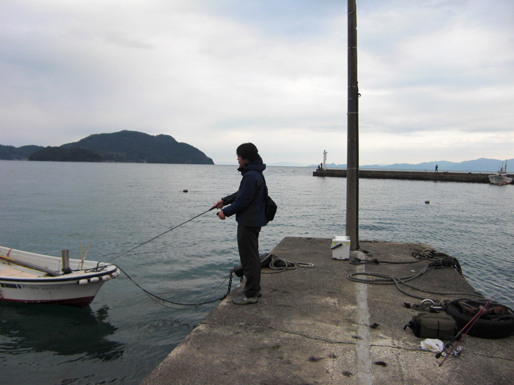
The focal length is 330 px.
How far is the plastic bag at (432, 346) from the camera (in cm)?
337.3
